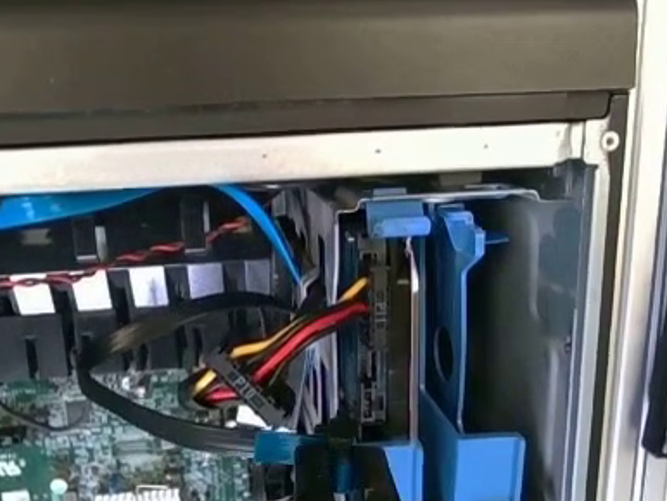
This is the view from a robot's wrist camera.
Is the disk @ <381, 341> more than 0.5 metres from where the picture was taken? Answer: no
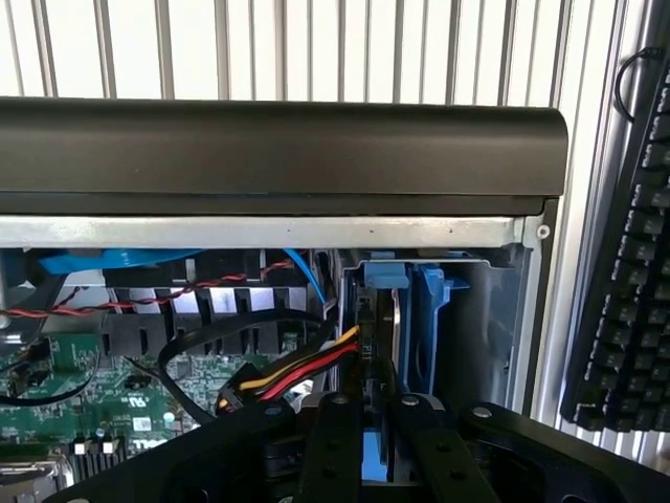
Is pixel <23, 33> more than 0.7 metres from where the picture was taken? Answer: no
